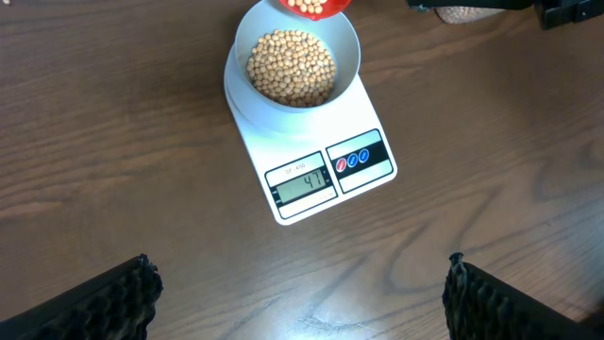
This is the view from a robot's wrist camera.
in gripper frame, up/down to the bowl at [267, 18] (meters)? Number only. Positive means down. -0.074
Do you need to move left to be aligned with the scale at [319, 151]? No
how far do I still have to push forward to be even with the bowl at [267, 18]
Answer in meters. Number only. 0.272
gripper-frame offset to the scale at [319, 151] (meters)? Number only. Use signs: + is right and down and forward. [0.016, 0.059, 0.244]
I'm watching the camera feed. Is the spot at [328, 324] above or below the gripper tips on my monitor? Below
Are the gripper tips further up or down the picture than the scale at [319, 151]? Down
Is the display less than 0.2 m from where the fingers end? No
